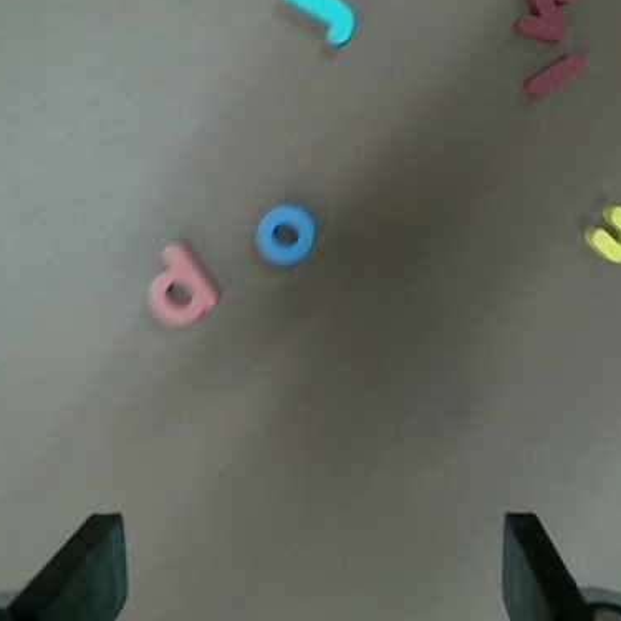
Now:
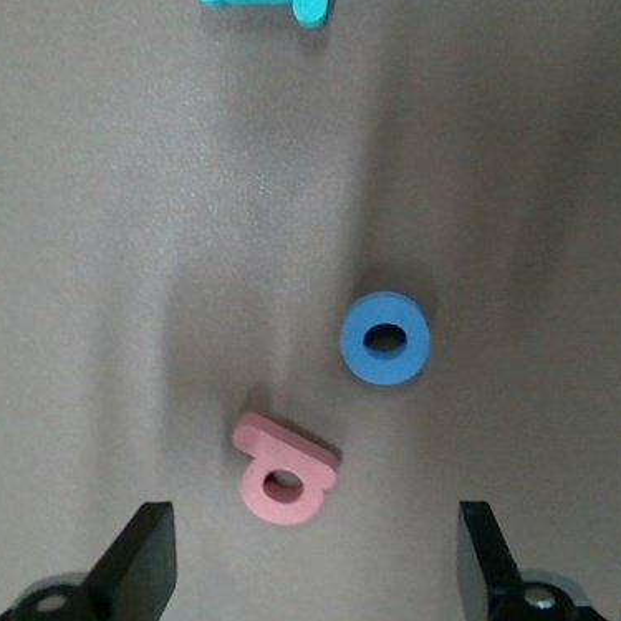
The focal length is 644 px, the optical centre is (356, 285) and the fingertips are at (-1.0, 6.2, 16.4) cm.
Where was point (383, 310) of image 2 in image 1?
[291, 217]
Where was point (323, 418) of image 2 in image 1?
[223, 265]
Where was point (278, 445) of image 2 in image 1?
[187, 268]
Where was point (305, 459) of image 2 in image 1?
[199, 285]
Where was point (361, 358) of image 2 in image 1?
[266, 240]
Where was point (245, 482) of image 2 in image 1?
[156, 282]
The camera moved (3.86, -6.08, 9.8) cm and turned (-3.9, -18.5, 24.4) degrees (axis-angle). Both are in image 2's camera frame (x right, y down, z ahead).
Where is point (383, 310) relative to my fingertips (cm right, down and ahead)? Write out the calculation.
Match in image 1: (291, 217)
Lens distortion: small
With the camera's turn undone = (291, 217) rotated by (3.9, 18.5, -24.4) degrees = (463, 161)
Shift in y = 161 - 310 = -149 px
Pixels from centre = 161 - 285 = -124 px
Depth = (focal length · move down - pixels from centre · move ahead) / shift = (644 · (-6.08) - (-124) · 9.8) / (-149) = (-3915.52 - (-1215.2)) / (-149) = -2700.32 / (-149) = 18.1 cm
Right of the camera = (x - centre x) · depth / focal length = (383 - 356) · 18.1 / 644 = 0.8 cm
Down from the camera = (y - centre y) · depth / focal length = (310 - 285) · 18.1 / 644 = 0.7 cm
From the fingertips = (right, down, depth) - fingertips = (0.8, 0.7, 18.1) - (-1.0, 6.2, 16.4) = (1.8, -5.5, 1.7) cm
Between the fingers? no
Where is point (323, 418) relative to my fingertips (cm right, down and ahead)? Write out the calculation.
Match in image 1: (223, 265)
Lens distortion: small
With the camera's turn undone = (223, 265) rotated by (3.9, 18.5, -24.4) degrees = (421, 235)
Shift in y = 235 - 418 = -183 px
Pixels from centre = 235 - 285 = -50 px
Depth = (focal length · move down - pixels from centre · move ahead) / shift = (644 · (-6.08) - (-50) · 9.8) / (-183) = (-3915.52 - (-490)) / (-183) = -3425.52 / (-183) = 18.7 cm
Right of the camera = (x - centre x) · depth / focal length = (323 - 356) · 18.7 / 644 = -1.0 cm
Down from the camera = (y - centre y) · depth / focal length = (418 - 285) · 18.7 / 644 = 3.9 cm
From the fingertips = (right, down, depth) - fingertips = (-1.0, 3.9, 18.7) - (-1.0, 6.2, 16.4) = (0.0, -2.3, 2.3) cm
Between the fingers? no
